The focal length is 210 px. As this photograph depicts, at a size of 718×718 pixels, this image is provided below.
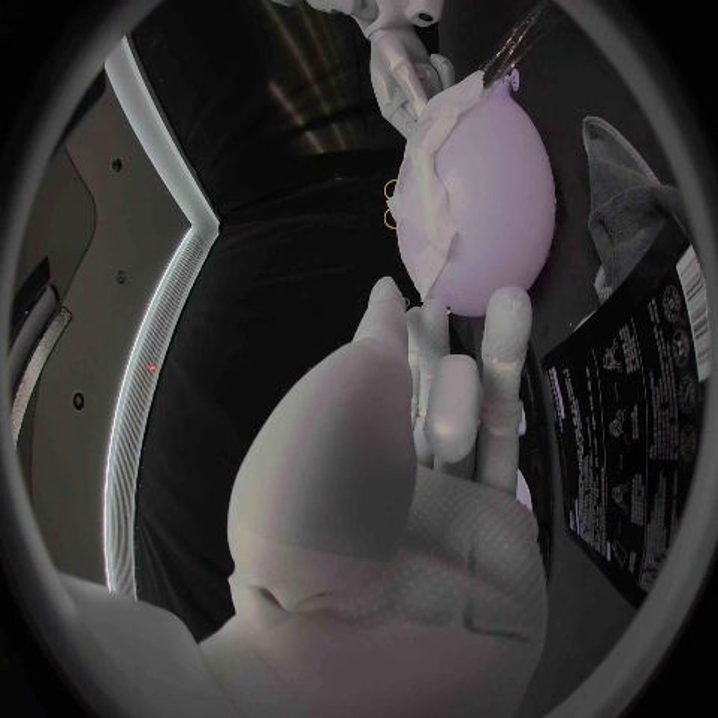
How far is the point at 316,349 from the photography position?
0.704 metres

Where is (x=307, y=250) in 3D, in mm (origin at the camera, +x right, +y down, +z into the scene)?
(-247, -407, 870)

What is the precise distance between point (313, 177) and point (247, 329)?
790 millimetres

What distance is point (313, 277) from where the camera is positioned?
81.1cm

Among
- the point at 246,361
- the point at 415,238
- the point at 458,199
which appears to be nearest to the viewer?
the point at 458,199

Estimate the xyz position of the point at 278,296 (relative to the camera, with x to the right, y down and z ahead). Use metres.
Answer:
(-0.349, -0.217, 0.809)

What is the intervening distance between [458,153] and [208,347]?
103.7 centimetres

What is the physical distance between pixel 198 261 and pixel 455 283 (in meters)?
1.480

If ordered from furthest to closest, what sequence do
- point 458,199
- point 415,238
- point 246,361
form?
1. point 246,361
2. point 415,238
3. point 458,199

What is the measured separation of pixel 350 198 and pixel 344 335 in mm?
668

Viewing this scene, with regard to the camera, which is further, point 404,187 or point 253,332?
point 253,332

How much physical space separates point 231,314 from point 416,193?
95.2 centimetres

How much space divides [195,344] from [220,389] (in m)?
0.314

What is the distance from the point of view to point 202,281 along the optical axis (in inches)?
38.11

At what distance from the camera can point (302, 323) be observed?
0.746m

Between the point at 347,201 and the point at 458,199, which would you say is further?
the point at 347,201

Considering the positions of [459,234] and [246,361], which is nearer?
[459,234]

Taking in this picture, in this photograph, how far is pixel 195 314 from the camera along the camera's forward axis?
0.883 metres

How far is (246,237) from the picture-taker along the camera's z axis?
1015 millimetres

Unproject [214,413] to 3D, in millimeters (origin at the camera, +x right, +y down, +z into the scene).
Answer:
(-583, 170, 677)

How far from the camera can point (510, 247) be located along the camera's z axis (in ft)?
0.399

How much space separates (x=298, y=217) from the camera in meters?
0.969

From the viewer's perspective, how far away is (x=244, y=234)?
102.9 cm
